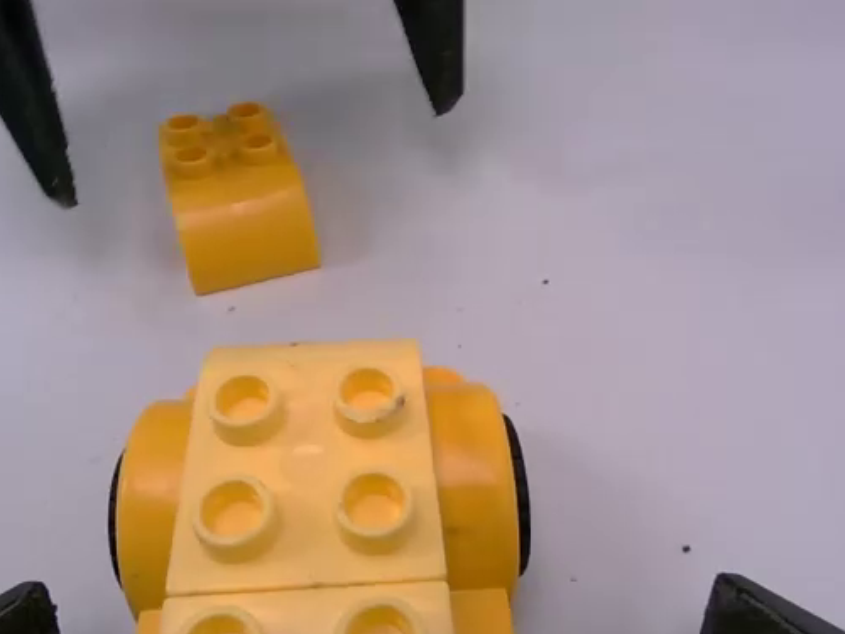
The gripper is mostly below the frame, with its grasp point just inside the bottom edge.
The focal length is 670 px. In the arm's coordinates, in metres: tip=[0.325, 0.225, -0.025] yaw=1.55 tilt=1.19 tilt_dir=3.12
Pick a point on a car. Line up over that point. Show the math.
Car: pixel (306, 518)
Where the gripper would land: (382, 616)
Gap right in the image ≈ -0.009 m
Gap up in the image ≈ 0.003 m
Image right, in the arm's axes = (cos(yaw), sin(yaw)) = (cos(1.55), sin(1.55)) = (0.021, 1.000)
Image up, in the arm's axes = (-sin(yaw), cos(yaw)) = (-1.000, 0.021)
Move = gap right × image right + gap up × image up = -0.009 × (0.021, 1.000) + 0.003 × (-1.000, 0.021) = (-0.003, -0.009) m
Goal = tip + move = (0.325, 0.225) + (-0.003, -0.009) = (0.322, 0.216) m
Distance to move = √((-0.003)² + (-0.009)²) = 0.009 m
Lined up already (within 0.02 m)? 0.009 < 0.02, so yes
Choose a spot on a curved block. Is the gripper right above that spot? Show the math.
Curved block: pixel (239, 213)
Where the gripper would land: (382, 616)
Gap right in the image ≈ -0.033 m
Gap up in the image ≈ 0.095 m
Image right, in the arm's axes = (cos(yaw), sin(yaw)) = (cos(1.55), sin(1.55)) = (0.021, 1.000)
Image up, in the arm's axes = (-sin(yaw), cos(yaw)) = (-1.000, 0.021)
Move = gap right × image right + gap up × image up = -0.033 × (0.021, 1.000) + 0.095 × (-1.000, 0.021) = (-0.096, -0.031) m
Goal = tip + move = (0.325, 0.225) + (-0.096, -0.031) = (0.229, 0.194) m
Distance to move = √((-0.096)² + (-0.031)²) = 0.101 m
Lined up (within 0.02 m)? 0.101 ≥ 0.02, so no
